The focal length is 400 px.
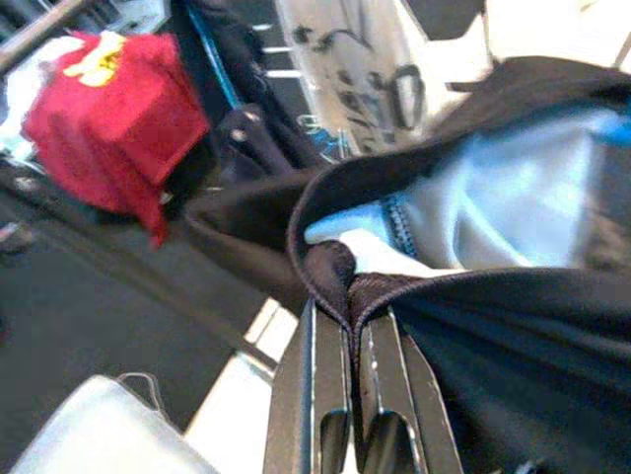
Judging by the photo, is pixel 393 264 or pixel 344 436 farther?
pixel 393 264

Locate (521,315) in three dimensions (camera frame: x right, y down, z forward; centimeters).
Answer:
(4.9, 1.9, 9.5)

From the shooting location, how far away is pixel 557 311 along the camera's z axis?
9.4 cm

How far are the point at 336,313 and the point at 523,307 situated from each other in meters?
0.046

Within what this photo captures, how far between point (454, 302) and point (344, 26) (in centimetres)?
64.3

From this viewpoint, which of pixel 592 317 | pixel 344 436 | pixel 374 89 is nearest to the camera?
pixel 344 436

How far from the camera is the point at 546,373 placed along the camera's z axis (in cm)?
10.2

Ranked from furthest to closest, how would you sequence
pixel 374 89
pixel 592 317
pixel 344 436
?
pixel 374 89 → pixel 592 317 → pixel 344 436

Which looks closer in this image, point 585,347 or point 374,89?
point 585,347

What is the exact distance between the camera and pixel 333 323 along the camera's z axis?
0.082 metres

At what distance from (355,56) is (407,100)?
117 millimetres

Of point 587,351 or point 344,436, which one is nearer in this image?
point 344,436

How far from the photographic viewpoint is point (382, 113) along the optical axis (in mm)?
714

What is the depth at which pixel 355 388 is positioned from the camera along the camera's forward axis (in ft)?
0.257

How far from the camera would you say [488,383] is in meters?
0.096

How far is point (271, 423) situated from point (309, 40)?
2.462ft

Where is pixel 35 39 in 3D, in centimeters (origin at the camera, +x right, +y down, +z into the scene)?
(-26.8, -18.7, 38.3)

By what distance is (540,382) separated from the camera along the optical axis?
0.343 feet

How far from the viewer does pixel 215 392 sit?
3.512 ft

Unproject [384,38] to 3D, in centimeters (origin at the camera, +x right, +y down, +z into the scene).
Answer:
(10.0, -28.8, 58.5)

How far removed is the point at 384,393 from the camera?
0.069m
